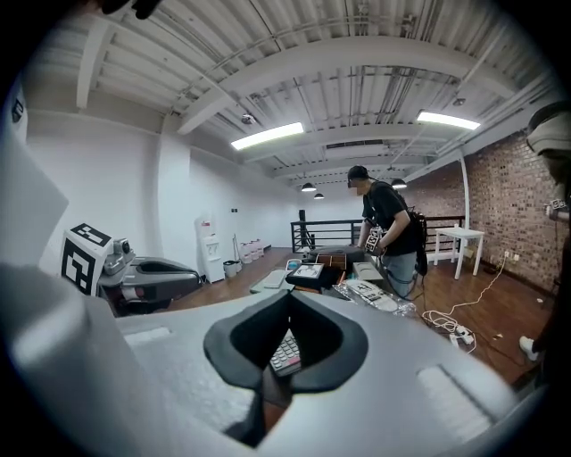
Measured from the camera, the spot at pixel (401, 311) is 28.4 centimeters away.
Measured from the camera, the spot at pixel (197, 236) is 221.0 centimeters away.
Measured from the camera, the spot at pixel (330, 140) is 244.2 centimeters away.
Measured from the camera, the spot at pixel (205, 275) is 224.9 centimeters away.
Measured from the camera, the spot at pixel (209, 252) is 219.8 centimeters away.
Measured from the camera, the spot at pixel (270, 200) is 470.6 centimeters away.
